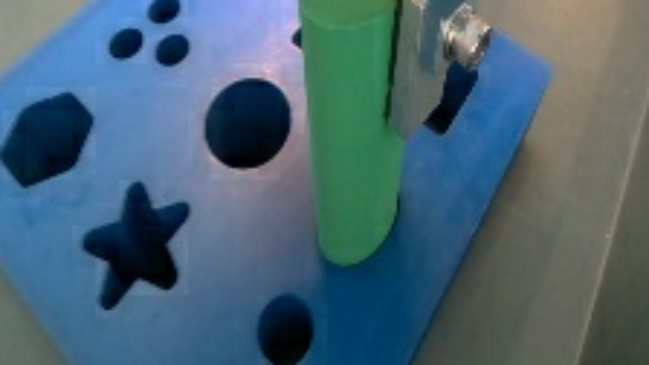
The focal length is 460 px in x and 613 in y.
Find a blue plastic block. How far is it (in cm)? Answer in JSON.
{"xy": [163, 325], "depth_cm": 18.0}
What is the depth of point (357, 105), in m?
0.133
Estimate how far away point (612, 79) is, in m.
0.309
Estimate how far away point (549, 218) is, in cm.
26.1
